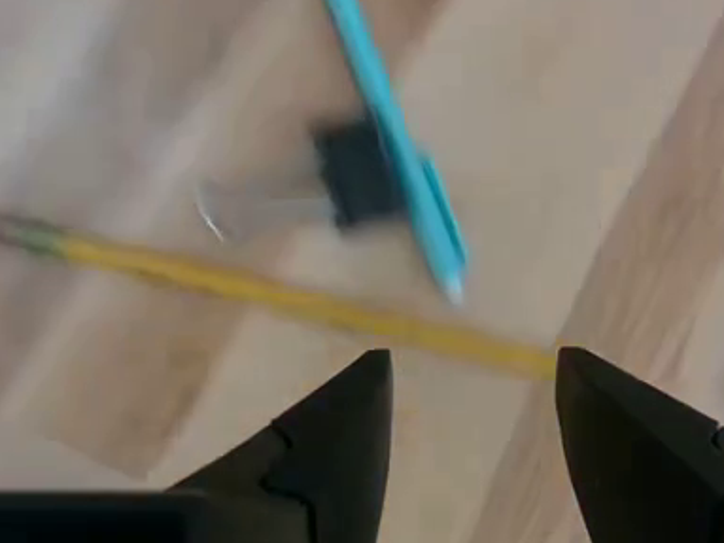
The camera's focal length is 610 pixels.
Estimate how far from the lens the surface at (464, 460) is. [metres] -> It's about 0.191 metres away.
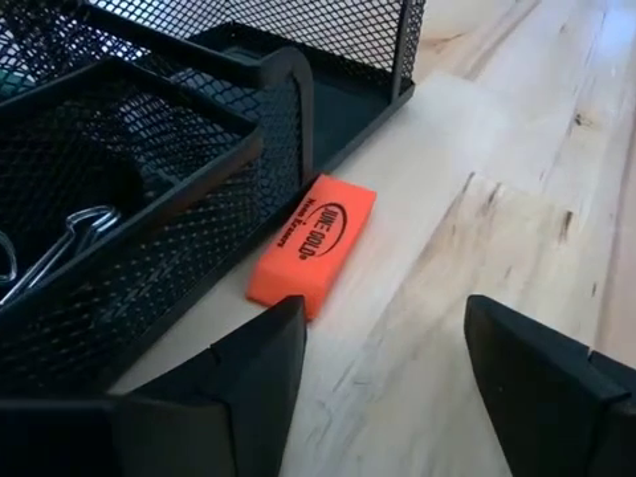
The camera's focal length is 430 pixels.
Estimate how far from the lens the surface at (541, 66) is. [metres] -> It's about 0.203 metres away.
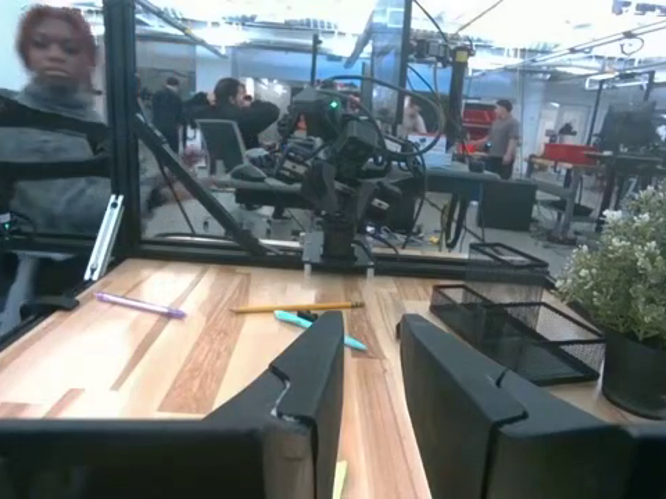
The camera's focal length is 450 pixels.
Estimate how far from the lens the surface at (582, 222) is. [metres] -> It's about 4.065 metres away.
